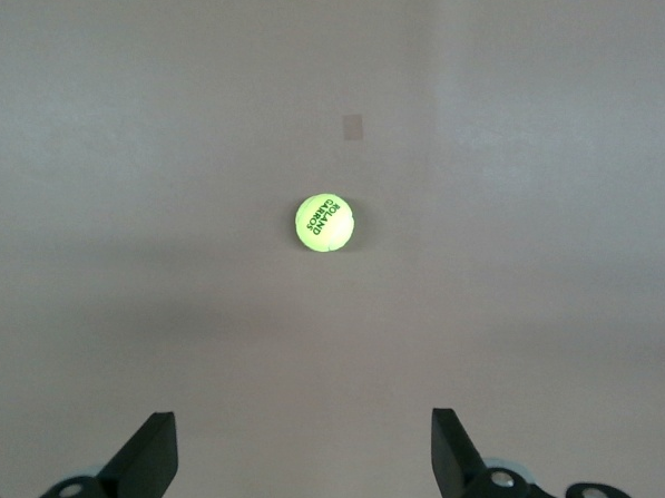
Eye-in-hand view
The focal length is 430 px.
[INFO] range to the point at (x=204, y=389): 0.58 m
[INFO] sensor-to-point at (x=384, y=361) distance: 0.57 m
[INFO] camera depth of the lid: not in the image
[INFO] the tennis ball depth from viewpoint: 0.48 m
